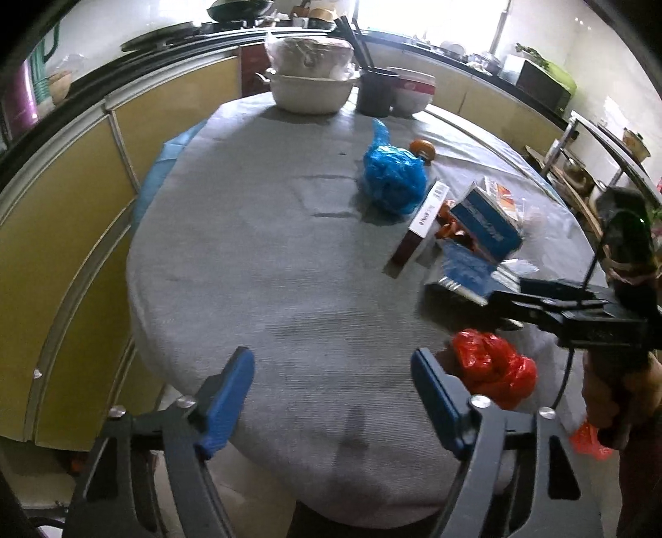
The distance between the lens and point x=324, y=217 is 241 mm.
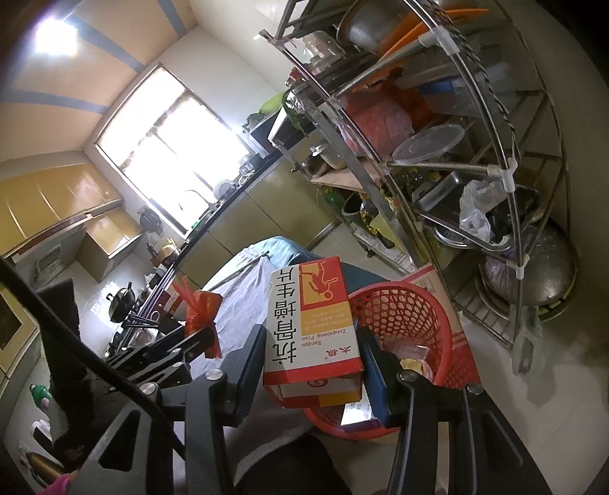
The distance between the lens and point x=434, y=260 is 636 mm.
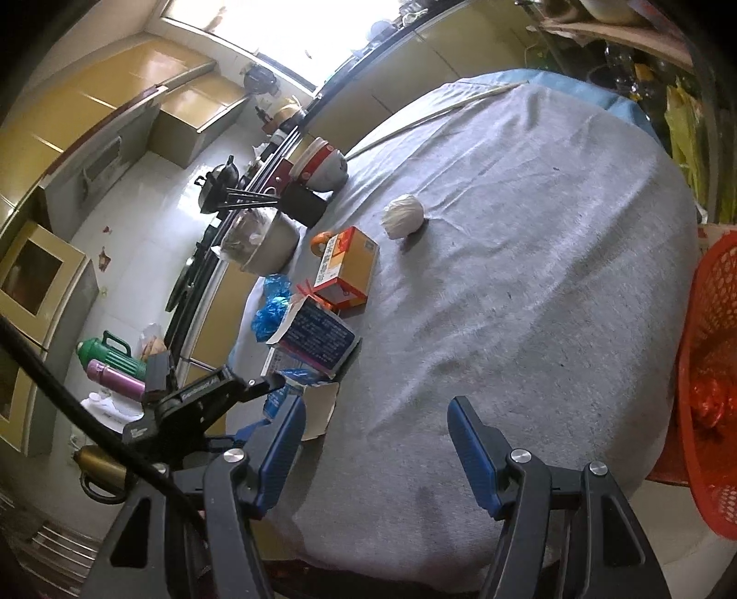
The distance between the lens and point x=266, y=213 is 578 mm.
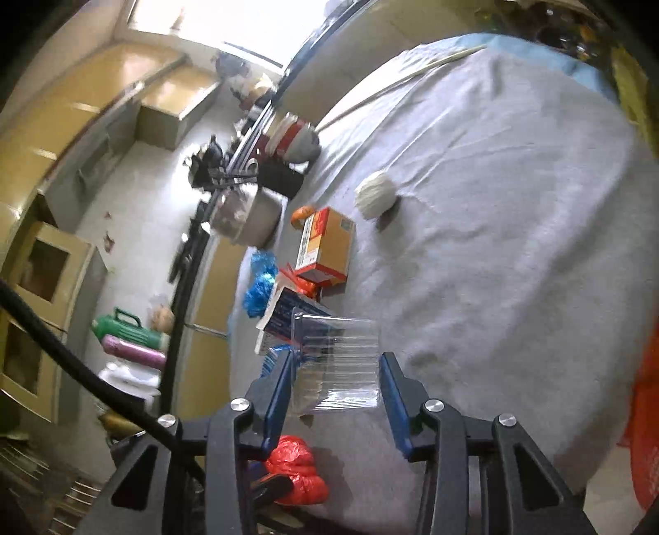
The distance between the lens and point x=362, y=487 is 173 mm.
